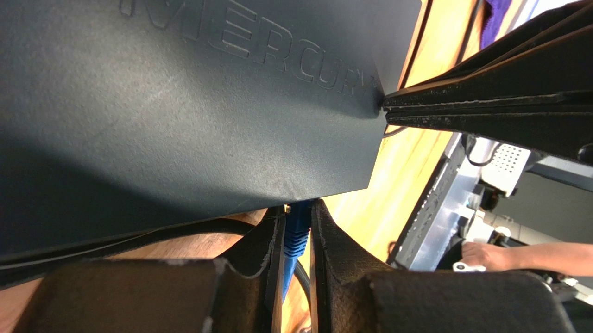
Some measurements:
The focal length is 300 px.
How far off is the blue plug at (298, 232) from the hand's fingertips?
Roughly 1.5 cm
